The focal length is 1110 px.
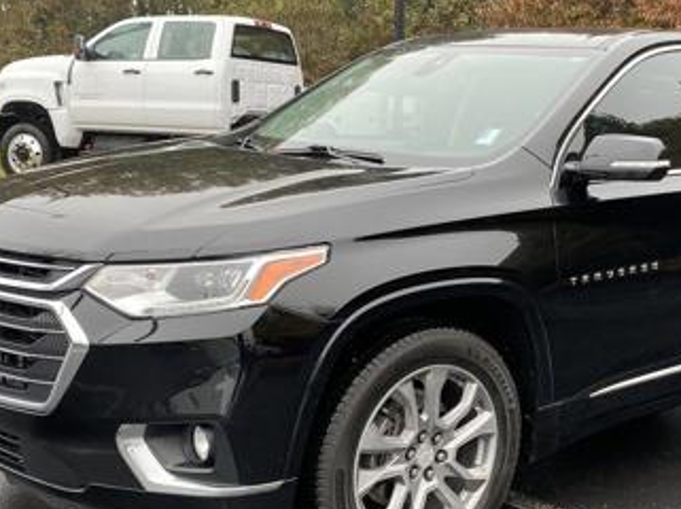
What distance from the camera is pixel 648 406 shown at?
13.6ft

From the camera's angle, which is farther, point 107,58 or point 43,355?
point 107,58

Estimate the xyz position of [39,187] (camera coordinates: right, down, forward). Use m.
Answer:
(-1.00, -0.22, 3.81)

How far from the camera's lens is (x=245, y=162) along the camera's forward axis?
13.2 ft

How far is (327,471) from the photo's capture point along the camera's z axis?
3.27 m

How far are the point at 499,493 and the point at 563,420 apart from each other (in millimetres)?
364

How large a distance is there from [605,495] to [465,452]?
3.07 feet

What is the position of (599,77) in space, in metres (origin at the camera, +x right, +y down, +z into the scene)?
(0.96, -0.66, 4.03)

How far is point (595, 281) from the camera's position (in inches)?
151

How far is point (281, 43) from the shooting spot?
15047 mm

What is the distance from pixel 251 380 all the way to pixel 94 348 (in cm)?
44

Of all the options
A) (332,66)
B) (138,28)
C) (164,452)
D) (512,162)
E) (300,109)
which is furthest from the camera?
(332,66)

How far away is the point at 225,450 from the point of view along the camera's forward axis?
3.13 m

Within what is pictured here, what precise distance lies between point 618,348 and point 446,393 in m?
0.74

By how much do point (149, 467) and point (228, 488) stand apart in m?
0.23

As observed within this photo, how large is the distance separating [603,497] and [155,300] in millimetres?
2097

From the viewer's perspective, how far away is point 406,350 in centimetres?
337

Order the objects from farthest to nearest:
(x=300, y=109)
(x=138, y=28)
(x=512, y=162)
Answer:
(x=138, y=28), (x=300, y=109), (x=512, y=162)

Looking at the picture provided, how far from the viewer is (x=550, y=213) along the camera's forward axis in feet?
12.2

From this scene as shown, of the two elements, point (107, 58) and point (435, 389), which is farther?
point (107, 58)

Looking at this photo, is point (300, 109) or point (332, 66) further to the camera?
point (332, 66)

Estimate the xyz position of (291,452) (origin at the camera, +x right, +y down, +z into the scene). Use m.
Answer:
(-0.14, 0.57, 3.20)

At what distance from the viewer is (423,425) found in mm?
3516
